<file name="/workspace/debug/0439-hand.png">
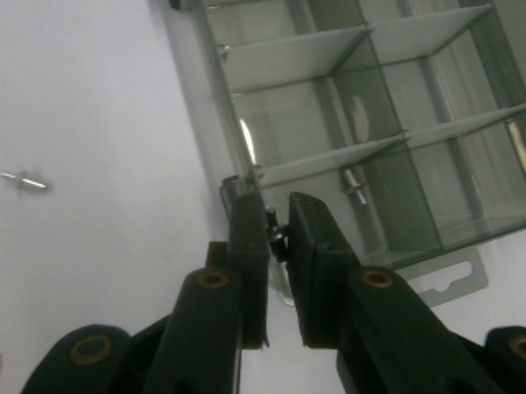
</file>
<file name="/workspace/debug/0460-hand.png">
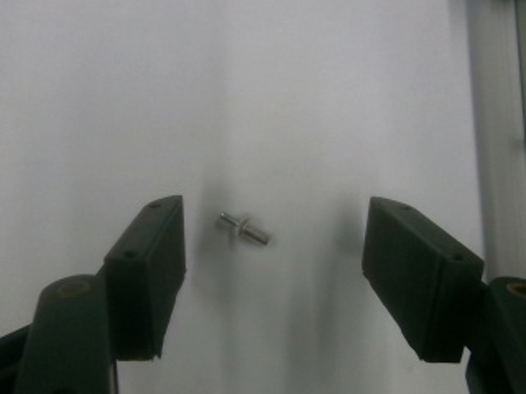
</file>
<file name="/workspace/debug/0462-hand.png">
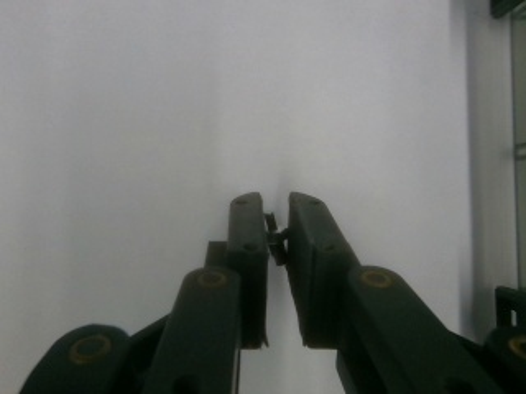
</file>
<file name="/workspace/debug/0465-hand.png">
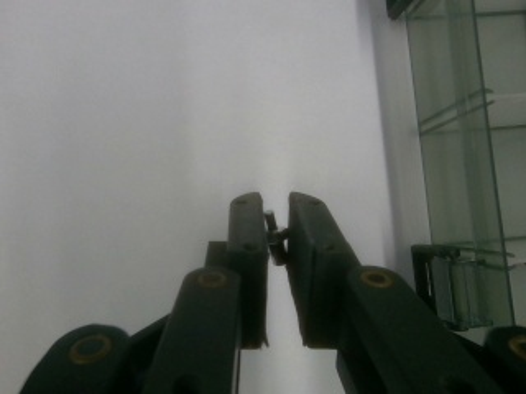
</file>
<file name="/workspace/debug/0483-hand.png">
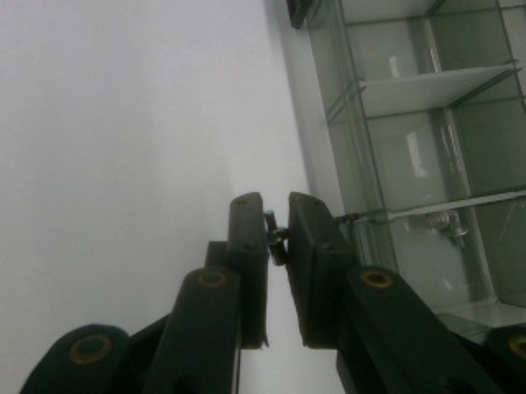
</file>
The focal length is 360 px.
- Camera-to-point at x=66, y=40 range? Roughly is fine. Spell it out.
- Sixteen centimetres.
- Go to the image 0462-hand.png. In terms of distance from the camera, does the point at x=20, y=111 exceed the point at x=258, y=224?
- Yes.
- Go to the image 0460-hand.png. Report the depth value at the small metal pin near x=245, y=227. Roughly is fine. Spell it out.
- Eleven centimetres.
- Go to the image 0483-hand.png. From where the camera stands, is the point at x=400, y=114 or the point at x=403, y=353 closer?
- The point at x=403, y=353.
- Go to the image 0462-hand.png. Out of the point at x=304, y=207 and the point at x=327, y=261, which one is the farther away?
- The point at x=304, y=207.
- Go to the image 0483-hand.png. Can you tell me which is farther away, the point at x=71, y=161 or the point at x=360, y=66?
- The point at x=360, y=66.
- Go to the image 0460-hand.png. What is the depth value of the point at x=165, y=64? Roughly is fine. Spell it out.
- Twelve centimetres.
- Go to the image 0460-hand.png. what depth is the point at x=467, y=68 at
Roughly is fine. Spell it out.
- Twelve centimetres.
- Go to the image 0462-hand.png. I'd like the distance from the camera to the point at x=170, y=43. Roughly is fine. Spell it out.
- Twelve centimetres.
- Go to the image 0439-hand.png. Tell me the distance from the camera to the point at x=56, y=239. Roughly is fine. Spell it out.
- Fifteen centimetres.
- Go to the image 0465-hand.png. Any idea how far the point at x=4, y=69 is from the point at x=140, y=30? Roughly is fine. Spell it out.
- Six centimetres.
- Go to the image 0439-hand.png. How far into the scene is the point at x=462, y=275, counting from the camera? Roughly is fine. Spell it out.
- Nineteen centimetres.
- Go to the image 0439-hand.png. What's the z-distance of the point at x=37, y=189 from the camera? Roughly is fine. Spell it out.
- Fifteen centimetres.
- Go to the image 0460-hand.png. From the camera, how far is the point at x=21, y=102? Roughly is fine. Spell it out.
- Eleven centimetres.
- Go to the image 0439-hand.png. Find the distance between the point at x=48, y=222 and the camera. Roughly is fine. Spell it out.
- Fifteen centimetres.
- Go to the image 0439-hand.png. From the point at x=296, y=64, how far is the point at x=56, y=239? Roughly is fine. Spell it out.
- Thirteen centimetres.
